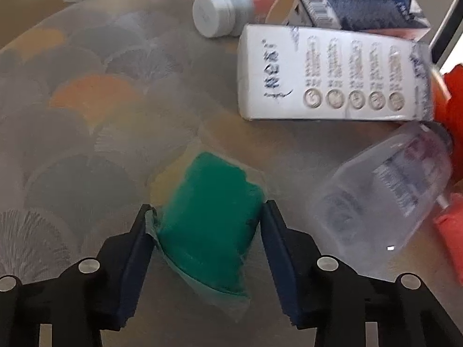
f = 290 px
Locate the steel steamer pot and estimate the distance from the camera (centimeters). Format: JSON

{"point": null, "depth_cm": null}

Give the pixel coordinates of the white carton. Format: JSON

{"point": [331, 73]}

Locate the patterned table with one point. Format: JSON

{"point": [46, 134]}

